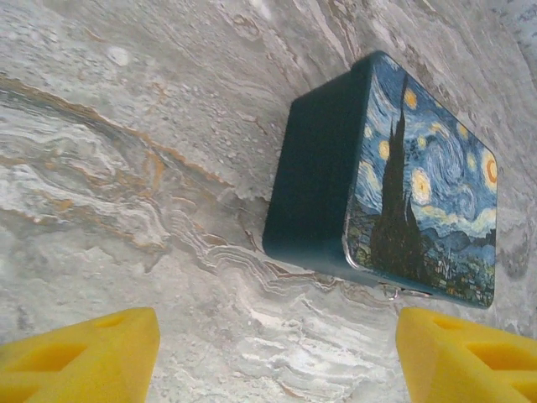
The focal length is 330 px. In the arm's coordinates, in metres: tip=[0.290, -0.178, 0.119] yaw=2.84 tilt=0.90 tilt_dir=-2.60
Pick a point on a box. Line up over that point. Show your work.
Box: pixel (383, 201)
Where the gripper would land: (149, 292)
Error right in the picture ≈ 0.094 m
Error up in the picture ≈ 0.047 m
Picture right, in the arm's axes = (cos(yaw), sin(yaw)) = (cos(2.84), sin(2.84)) = (-0.955, 0.297)
Picture up, in the arm's axes = (-sin(yaw), cos(yaw)) = (-0.297, -0.955)
Move = error right * picture right + error up * picture up = 0.094 * (-0.955, 0.297) + 0.047 * (-0.297, -0.955) = (-0.104, -0.017) m
New position = tip + move = (0.290, -0.178) + (-0.104, -0.017) = (0.186, -0.195) m
Length of the move = sqrt((-0.104)^2 + (-0.017)^2) = 0.105 m
Lined up before the move (within 0.02 m)? 0.105 >= 0.02, so no
